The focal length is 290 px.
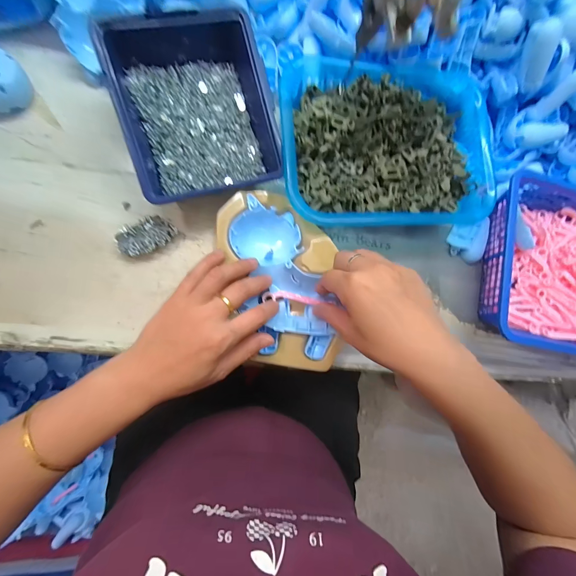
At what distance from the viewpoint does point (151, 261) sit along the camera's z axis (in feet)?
1.041

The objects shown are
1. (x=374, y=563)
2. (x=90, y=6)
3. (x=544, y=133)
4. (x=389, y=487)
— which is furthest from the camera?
(x=389, y=487)

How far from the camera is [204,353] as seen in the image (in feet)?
0.785

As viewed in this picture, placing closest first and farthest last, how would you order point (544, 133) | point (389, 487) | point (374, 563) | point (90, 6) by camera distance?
point (374, 563) → point (90, 6) → point (544, 133) → point (389, 487)

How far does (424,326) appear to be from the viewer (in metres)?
0.211

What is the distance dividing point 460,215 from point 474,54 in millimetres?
188

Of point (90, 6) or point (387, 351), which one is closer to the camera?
point (387, 351)

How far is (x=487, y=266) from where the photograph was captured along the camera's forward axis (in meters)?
0.392

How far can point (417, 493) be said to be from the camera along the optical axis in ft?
3.232

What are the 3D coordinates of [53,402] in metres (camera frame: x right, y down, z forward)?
(-0.185, 0.090, 0.227)

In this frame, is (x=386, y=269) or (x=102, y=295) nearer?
(x=386, y=269)

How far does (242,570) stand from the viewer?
0.558ft

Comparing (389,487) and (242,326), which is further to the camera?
(389,487)

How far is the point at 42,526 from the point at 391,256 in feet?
2.991

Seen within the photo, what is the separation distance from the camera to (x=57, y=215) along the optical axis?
11.93 inches

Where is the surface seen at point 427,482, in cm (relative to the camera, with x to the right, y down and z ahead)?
(47.6, 66.4, 97.9)

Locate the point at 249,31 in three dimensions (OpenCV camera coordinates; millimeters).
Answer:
(-38, -251, 282)

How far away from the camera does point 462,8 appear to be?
33.4 cm

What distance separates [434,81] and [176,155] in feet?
1.069

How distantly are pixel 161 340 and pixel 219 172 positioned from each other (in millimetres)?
194

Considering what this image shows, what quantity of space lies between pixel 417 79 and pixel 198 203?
12.39 inches

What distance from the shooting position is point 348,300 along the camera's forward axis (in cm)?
22.8

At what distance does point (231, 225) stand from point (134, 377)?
16.2cm
